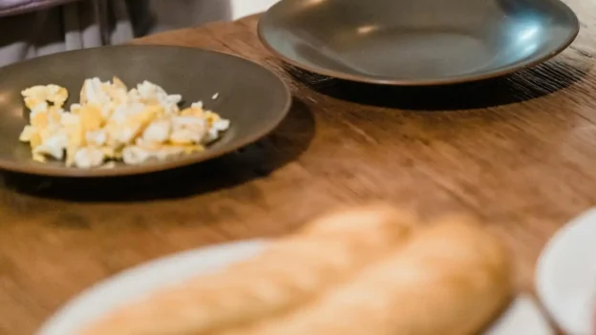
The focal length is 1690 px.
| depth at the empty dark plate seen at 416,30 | 1.25 meters. |
